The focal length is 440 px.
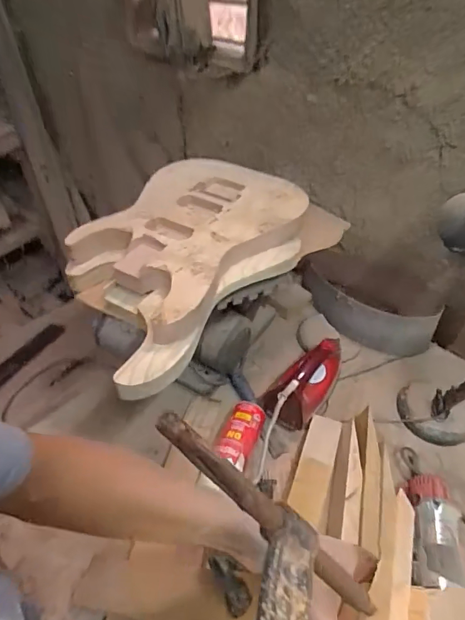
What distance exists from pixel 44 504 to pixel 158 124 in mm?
1094

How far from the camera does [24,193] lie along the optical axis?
1.537m

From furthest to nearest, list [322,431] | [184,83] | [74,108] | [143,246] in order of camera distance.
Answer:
[74,108]
[184,83]
[322,431]
[143,246]

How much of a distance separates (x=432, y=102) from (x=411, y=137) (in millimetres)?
83

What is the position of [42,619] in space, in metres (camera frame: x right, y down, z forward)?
(-0.264, 0.432, 0.624)

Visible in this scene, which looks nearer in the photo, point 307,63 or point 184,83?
point 307,63

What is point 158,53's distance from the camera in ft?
3.457

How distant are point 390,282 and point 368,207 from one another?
190mm

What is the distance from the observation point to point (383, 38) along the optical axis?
2.777ft

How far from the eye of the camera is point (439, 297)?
0.993 metres

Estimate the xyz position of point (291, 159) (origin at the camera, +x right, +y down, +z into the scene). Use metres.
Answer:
(0.151, -0.384, 1.114)

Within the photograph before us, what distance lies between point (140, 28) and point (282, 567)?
3.862 ft

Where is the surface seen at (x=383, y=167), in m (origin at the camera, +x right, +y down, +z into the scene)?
(0.351, -0.330, 1.003)

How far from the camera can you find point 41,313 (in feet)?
5.748

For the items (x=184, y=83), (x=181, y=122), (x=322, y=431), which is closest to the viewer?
(x=322, y=431)

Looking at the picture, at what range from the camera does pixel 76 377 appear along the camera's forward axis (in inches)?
54.50

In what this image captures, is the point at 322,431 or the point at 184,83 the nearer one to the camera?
the point at 322,431

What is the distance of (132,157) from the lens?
4.528 feet

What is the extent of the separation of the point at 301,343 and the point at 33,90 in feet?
3.620

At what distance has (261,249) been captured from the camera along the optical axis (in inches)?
28.50

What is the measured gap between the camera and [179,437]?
245mm

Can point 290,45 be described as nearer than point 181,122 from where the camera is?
Yes

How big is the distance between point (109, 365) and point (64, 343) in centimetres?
19.5
